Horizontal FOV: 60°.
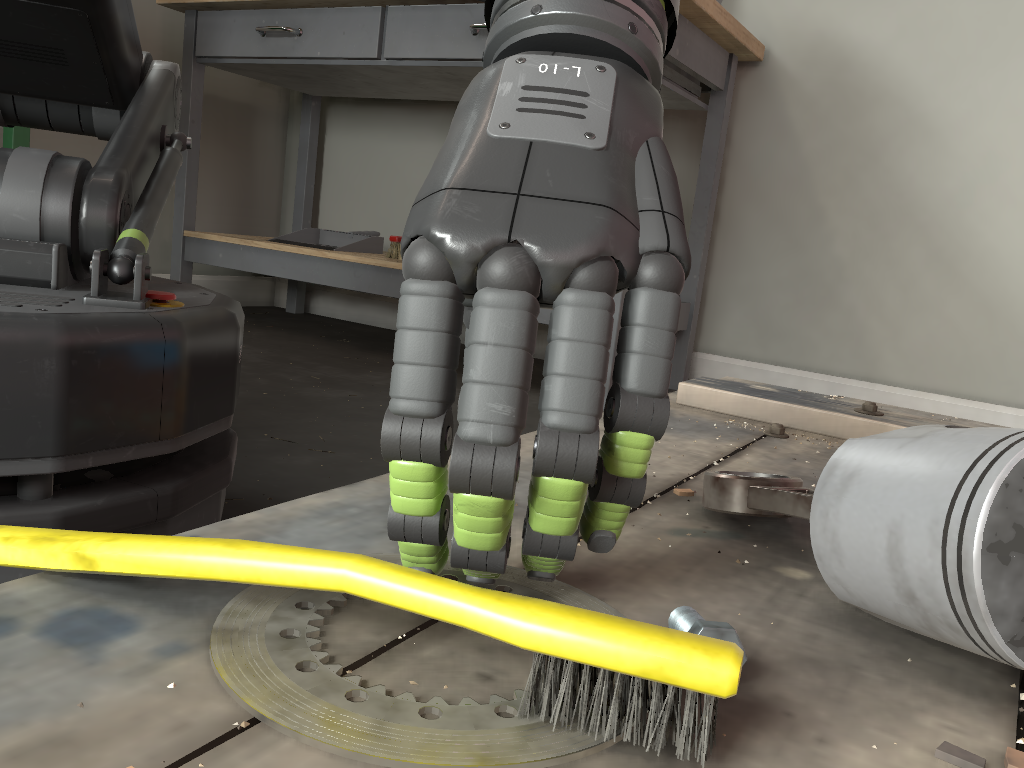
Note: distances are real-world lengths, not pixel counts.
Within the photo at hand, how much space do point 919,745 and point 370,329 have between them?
2653mm

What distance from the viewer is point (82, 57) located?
3.231 feet

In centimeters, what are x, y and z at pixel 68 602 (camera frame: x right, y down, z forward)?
(-11.1, 5.5, 22.2)

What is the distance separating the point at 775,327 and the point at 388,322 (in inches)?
48.40

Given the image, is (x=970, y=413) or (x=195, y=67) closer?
(x=970, y=413)

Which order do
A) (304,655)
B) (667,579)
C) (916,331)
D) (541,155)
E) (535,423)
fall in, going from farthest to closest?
(916,331) → (535,423) → (667,579) → (541,155) → (304,655)

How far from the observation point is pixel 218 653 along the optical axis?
0.20 m

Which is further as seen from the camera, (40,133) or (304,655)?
(40,133)

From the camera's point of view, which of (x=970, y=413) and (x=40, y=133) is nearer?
(x=970, y=413)

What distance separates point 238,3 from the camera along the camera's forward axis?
2278mm

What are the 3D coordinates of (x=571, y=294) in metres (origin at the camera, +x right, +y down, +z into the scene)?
(0.015, -0.023, 0.225)

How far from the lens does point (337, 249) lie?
237.0cm

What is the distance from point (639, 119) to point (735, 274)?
6.907ft

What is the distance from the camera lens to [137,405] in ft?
2.26

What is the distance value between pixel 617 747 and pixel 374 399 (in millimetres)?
1559

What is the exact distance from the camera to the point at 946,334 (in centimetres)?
205.4

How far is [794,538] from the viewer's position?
349 mm

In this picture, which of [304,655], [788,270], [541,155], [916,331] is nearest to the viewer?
[304,655]

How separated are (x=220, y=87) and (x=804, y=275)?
1847mm

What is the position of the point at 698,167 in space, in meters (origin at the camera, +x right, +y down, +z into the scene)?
(0.487, -0.566, 2.317)

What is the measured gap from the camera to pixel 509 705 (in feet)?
0.64

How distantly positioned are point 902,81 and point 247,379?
1617mm

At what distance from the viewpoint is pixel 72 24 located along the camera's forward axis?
3.037 ft
